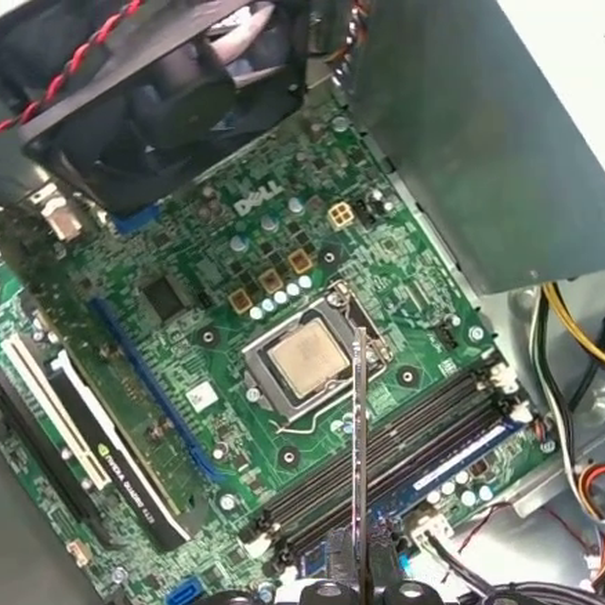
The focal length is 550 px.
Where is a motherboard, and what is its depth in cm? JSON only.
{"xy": [151, 362], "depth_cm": 28.1}
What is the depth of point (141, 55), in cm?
13.9
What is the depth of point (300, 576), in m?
0.269
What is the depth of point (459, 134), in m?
0.214
